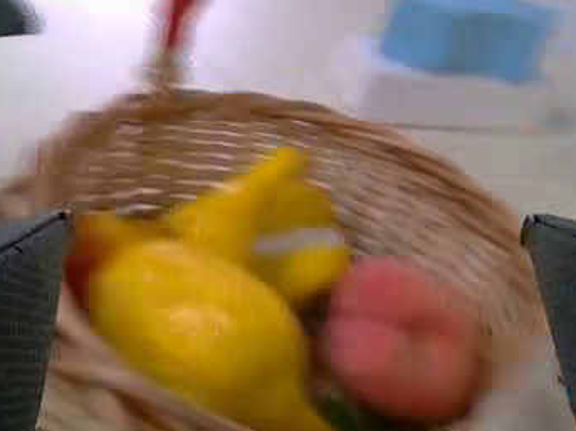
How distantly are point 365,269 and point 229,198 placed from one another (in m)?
0.057

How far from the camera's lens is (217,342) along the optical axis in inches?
6.88

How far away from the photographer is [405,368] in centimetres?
22.3

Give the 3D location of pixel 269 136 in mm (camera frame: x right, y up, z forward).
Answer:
(-8, 34, 287)

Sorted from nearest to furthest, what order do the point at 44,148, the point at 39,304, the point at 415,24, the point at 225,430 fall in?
the point at 39,304
the point at 225,430
the point at 44,148
the point at 415,24

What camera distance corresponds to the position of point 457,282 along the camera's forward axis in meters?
0.272

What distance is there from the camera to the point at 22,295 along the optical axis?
0.080m

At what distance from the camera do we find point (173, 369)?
0.168 metres

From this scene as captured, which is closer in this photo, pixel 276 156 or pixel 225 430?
pixel 225 430

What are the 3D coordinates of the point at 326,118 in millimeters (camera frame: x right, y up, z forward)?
(16, 42, 284)

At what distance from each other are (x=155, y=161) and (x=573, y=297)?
7.64 inches

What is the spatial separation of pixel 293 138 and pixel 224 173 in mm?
34

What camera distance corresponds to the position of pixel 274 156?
0.876 feet

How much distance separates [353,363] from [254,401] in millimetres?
54

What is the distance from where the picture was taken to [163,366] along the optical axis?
16.9 centimetres

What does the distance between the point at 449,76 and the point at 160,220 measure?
0.329 m

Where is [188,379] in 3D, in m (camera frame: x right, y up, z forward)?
(-0.025, -0.042, 0.168)

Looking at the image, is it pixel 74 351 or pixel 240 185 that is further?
pixel 240 185

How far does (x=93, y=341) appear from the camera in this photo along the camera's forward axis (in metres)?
0.157

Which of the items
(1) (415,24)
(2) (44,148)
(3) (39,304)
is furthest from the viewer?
(1) (415,24)

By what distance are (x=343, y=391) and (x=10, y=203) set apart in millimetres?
125

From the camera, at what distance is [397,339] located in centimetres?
22.9

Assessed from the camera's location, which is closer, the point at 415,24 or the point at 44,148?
the point at 44,148
